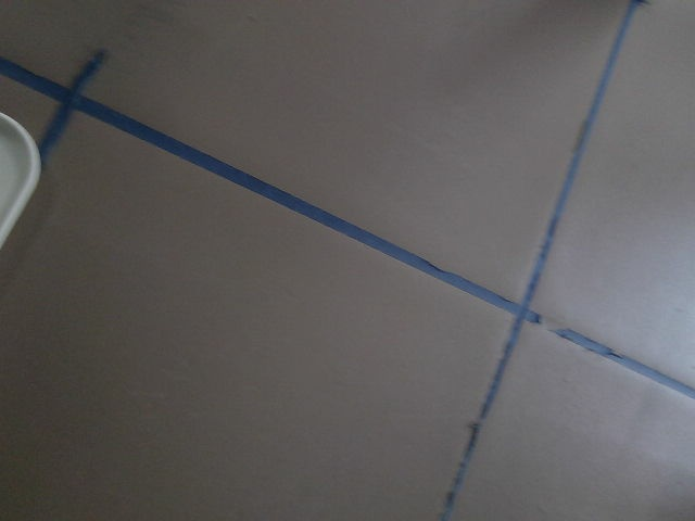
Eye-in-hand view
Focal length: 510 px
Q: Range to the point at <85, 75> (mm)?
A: About 330 mm
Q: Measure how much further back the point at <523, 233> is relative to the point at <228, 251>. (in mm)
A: About 123 mm
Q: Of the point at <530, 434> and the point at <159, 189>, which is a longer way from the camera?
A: The point at <530, 434>
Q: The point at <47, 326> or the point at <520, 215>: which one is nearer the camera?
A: The point at <47, 326>
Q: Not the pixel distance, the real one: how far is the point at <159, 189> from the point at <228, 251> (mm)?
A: About 65 mm
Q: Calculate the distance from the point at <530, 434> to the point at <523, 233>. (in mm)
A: About 197 mm
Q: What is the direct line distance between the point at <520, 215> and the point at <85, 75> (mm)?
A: About 388 mm
